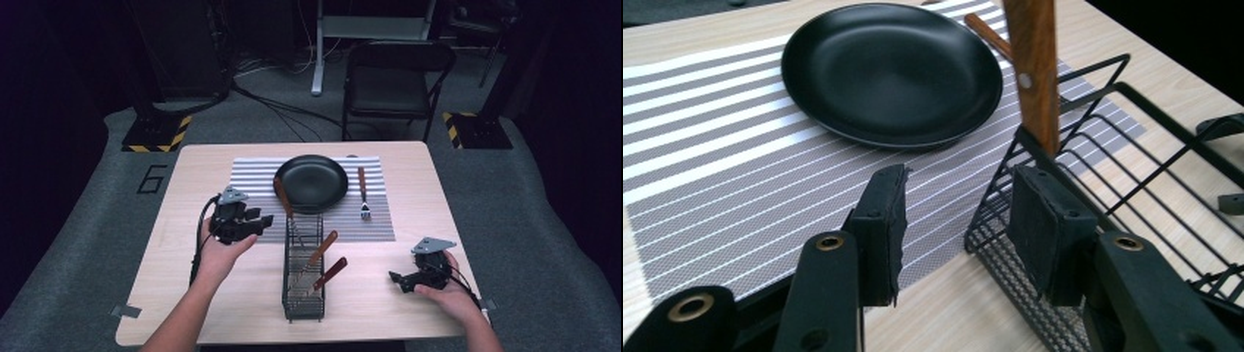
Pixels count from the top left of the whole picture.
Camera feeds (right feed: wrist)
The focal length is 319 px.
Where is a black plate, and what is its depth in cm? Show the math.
Pixel: (893, 71)
Opposite edges: (781, 68), (1002, 82)
Span in pixels = sqrt((1002 - 781)^2 + (82 - 68)^2) = 221 px
Actual span ≈ 20.7 cm
Depth = focal length * actual span / span in pixels = 319 * 20.7 / 221 = 29.9 cm
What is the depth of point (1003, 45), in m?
0.38
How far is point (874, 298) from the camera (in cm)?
8.0
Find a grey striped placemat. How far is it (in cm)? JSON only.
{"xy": [711, 147], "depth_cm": 25.8}
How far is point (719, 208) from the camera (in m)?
0.23
